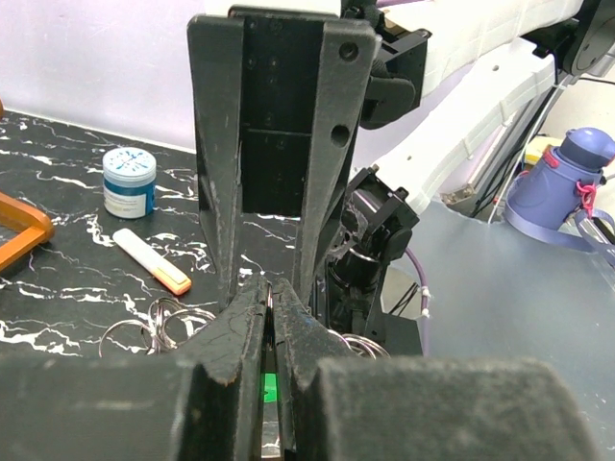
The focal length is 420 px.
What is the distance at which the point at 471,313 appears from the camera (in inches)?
22.60

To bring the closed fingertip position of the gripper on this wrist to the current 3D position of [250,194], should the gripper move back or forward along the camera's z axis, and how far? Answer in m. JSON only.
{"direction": "forward", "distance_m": 0.070}

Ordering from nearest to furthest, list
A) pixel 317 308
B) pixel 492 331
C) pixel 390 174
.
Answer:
pixel 390 174
pixel 317 308
pixel 492 331

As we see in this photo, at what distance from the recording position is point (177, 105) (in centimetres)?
68.5

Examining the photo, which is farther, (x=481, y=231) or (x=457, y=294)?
(x=481, y=231)

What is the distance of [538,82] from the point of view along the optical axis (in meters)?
0.43

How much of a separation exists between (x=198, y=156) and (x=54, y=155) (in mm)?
529

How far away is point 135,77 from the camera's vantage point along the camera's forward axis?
65.5 centimetres

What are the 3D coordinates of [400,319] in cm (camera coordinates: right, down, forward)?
(11.4, 11.0, 52.5)

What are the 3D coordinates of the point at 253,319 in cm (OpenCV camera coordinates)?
(-1.3, 2.1, 10.0)

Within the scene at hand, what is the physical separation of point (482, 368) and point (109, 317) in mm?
441

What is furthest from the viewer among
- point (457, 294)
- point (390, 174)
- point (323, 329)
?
point (457, 294)

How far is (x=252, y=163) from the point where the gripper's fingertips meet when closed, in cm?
8.0

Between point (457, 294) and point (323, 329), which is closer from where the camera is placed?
point (323, 329)

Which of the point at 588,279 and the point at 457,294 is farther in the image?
the point at 588,279

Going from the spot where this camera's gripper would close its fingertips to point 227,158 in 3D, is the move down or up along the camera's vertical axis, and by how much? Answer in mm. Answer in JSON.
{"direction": "up", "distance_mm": 49}

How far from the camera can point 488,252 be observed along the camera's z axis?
704 mm

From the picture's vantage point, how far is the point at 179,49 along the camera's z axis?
62.9 centimetres

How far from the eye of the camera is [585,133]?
703mm

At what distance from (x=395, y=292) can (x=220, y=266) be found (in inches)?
17.02

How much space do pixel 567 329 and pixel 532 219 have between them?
231 millimetres

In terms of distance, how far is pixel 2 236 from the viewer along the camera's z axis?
0.44m

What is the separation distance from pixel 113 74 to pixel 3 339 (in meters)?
0.46

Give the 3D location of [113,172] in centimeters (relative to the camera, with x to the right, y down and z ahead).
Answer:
(-23.5, -7.1, 48.8)

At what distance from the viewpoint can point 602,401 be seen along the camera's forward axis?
51.7cm

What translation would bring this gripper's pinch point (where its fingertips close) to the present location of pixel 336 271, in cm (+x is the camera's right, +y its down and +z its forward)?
(4.9, 3.1, 36.3)

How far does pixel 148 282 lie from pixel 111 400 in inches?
18.13
